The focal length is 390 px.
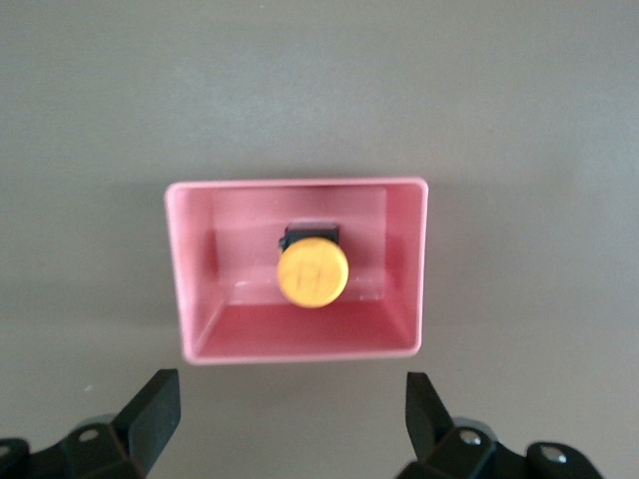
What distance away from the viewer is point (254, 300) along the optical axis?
0.981 ft

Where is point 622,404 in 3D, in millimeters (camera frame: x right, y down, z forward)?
(267, 146, 340)

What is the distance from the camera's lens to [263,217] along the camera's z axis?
0.932ft

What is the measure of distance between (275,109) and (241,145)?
0.035 meters

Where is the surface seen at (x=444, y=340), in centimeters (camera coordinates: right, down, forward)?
(10.1, 8.2, 31.7)

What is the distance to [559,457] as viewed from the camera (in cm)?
9.4

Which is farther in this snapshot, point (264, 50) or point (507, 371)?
point (507, 371)

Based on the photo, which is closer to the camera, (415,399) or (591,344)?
(415,399)

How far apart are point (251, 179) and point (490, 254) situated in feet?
0.634

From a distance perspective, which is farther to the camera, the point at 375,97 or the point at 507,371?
the point at 507,371

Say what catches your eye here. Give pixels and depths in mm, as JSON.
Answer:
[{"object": "bin", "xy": [191, 299], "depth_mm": 232}]

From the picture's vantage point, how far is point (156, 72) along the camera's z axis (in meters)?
0.258

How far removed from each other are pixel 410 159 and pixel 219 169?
139 millimetres

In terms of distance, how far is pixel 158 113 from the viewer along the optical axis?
0.264m

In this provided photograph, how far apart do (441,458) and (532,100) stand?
0.272 metres

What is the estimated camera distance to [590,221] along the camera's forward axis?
0.301 metres

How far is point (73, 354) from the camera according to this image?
0.980 ft

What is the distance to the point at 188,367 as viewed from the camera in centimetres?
30.7
